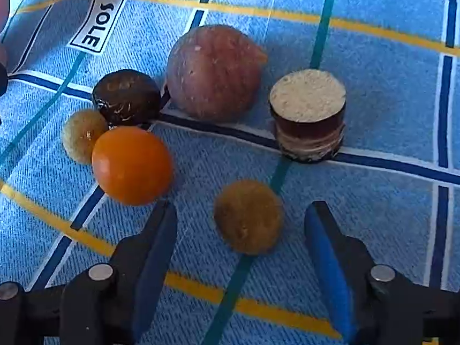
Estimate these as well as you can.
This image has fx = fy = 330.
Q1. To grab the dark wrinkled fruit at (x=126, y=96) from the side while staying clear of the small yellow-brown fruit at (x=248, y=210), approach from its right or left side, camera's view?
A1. Left

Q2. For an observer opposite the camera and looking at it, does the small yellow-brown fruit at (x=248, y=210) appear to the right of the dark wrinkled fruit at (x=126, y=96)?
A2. No

